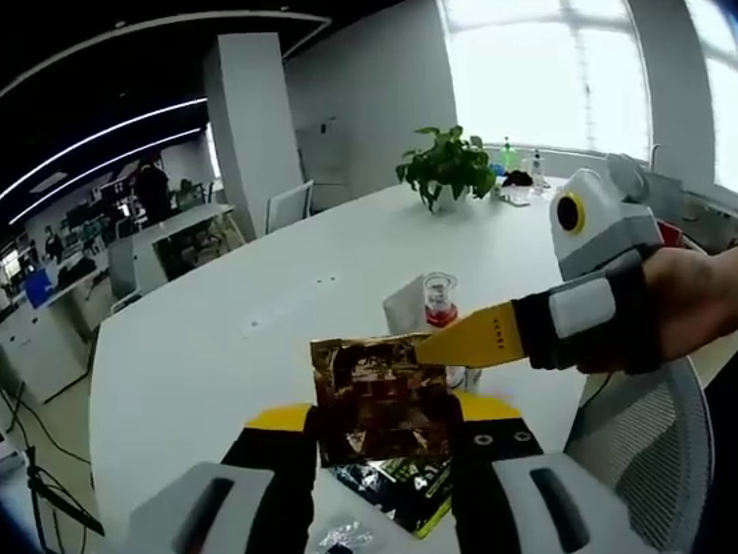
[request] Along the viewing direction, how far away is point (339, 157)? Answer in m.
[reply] 3.28 meters
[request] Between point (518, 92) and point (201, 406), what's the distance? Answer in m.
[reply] 2.70 meters
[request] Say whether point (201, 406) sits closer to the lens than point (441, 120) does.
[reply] Yes
